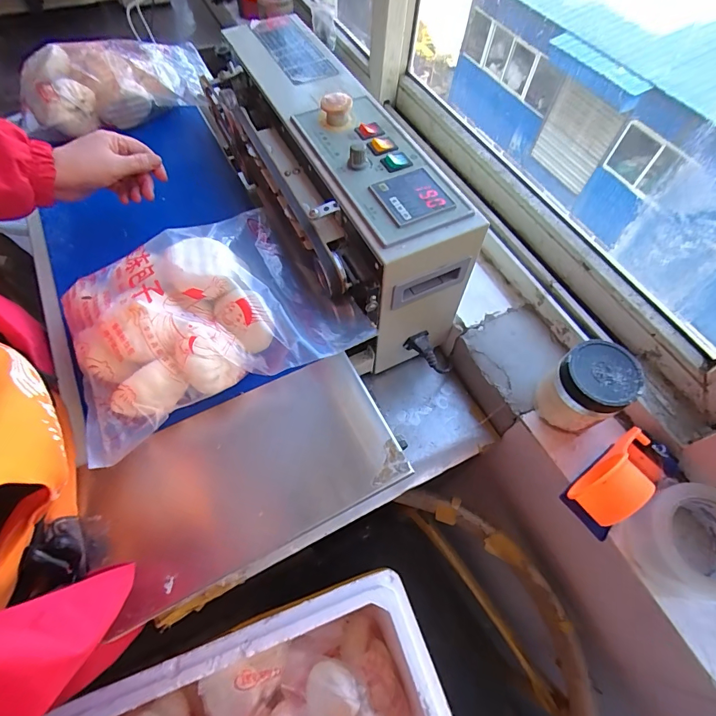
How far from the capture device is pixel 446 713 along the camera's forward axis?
0.48 meters

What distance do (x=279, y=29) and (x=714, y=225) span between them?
67.2 cm

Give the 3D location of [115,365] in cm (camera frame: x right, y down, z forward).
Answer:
(-23.0, 0.7, 37.6)

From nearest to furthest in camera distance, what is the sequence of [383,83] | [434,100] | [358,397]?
[358,397] → [434,100] → [383,83]

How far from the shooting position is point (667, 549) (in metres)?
0.43

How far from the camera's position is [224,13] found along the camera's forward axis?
3.756ft

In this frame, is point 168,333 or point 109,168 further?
point 109,168

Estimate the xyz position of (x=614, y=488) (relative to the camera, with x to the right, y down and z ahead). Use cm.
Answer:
(26.2, 13.3, 40.4)

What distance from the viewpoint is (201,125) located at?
70.2 centimetres

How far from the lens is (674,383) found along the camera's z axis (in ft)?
1.67

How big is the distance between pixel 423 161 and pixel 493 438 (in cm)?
38.6

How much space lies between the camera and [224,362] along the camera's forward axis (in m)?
0.39

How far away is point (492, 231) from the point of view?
25.77 inches

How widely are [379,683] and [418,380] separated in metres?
0.45

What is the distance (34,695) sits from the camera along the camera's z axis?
0.25 m

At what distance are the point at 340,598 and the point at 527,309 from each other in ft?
1.61

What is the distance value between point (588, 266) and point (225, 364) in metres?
0.51

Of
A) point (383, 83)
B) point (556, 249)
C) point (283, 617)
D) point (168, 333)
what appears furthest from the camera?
point (383, 83)

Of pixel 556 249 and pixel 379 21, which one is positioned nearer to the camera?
pixel 556 249

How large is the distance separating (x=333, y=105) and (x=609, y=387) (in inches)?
18.25

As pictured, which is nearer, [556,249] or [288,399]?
[288,399]

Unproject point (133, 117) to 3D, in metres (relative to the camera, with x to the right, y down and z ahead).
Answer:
(-0.378, -0.406, 0.668)

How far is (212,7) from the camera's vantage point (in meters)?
1.18
